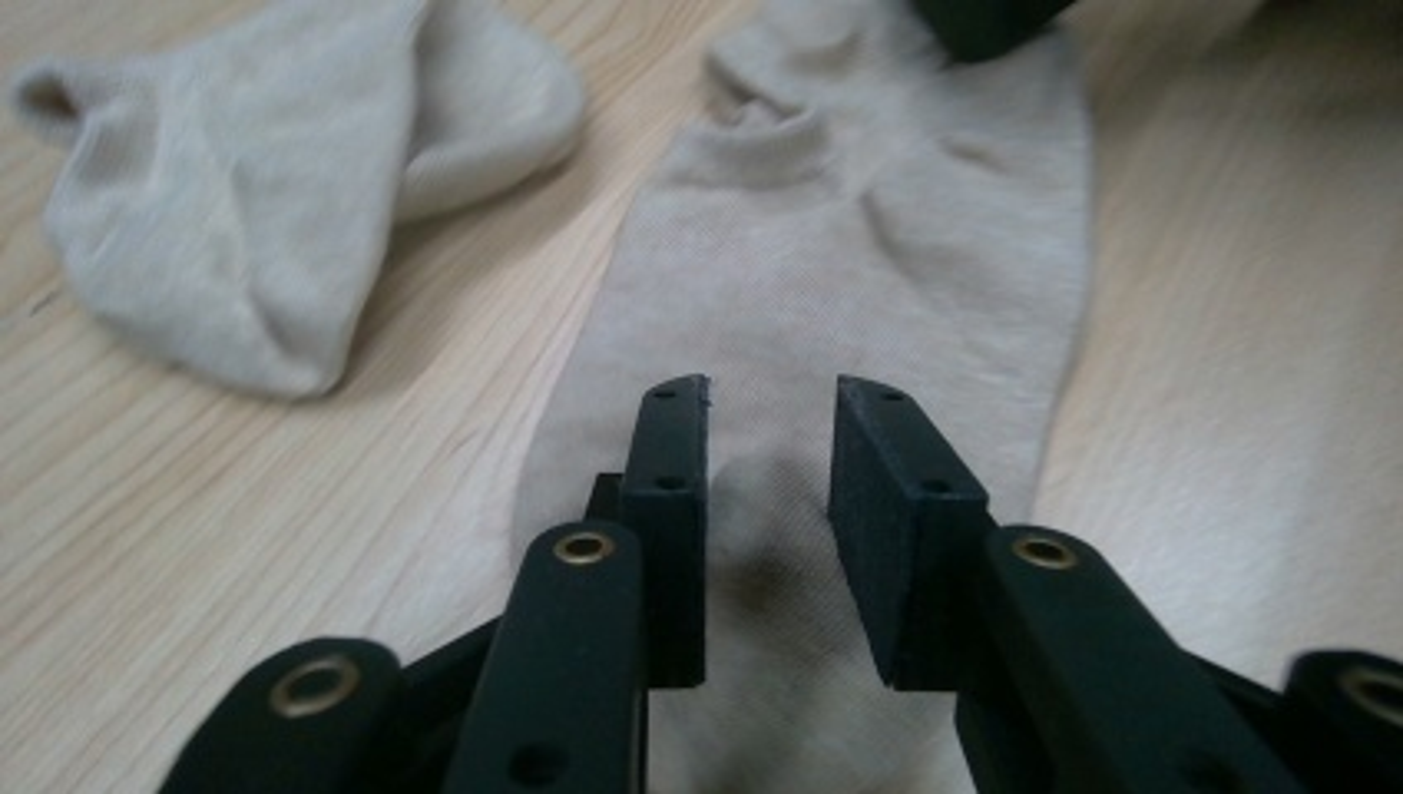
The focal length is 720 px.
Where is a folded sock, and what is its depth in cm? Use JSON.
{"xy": [282, 183], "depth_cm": 12.8}
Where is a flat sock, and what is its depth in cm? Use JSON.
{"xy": [861, 249], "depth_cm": 12.6}
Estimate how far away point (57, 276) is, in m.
0.148
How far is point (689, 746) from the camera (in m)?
0.101
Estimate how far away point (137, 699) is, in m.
0.110
